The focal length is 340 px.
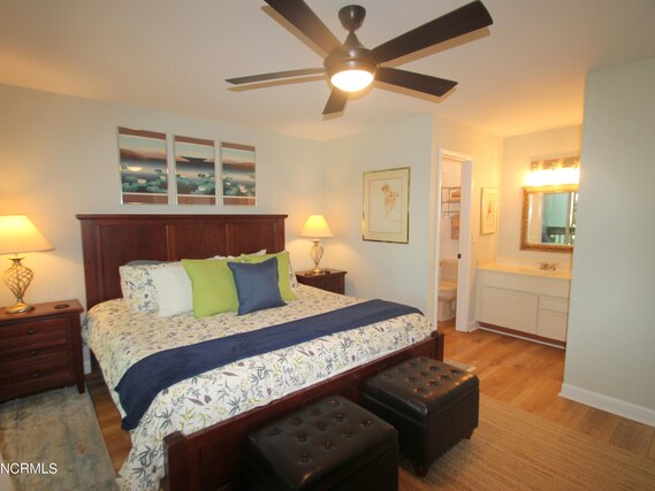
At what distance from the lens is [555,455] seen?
2.05 m

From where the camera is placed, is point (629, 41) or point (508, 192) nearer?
point (629, 41)

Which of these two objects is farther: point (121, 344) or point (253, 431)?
point (121, 344)

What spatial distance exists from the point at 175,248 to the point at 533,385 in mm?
3493

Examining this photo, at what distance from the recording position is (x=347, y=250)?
441cm

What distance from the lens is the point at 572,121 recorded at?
144 inches

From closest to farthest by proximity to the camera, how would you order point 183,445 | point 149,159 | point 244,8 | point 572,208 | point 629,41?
1. point 183,445
2. point 244,8
3. point 629,41
4. point 149,159
5. point 572,208

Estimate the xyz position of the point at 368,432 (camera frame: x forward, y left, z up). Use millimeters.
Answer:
(1579, -193, -878)

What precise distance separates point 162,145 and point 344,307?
2.37 meters

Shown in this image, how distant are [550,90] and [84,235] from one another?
410cm

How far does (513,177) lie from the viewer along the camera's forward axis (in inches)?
171

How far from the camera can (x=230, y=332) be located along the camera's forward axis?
2137 mm

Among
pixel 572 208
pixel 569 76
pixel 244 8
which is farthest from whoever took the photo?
pixel 572 208

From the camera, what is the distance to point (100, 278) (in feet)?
9.65

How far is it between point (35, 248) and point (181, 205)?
126 centimetres

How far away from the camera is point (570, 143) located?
3881mm

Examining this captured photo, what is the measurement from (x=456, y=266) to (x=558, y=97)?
2.55m

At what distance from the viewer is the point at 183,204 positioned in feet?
11.3

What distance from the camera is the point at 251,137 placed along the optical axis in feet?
12.8

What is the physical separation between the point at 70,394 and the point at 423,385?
270 centimetres

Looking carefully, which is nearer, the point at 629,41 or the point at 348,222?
the point at 629,41

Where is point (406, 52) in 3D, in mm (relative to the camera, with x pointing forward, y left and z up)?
(1550, -363, 885)

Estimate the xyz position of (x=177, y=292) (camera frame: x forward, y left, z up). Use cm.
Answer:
(255, 114, -36)
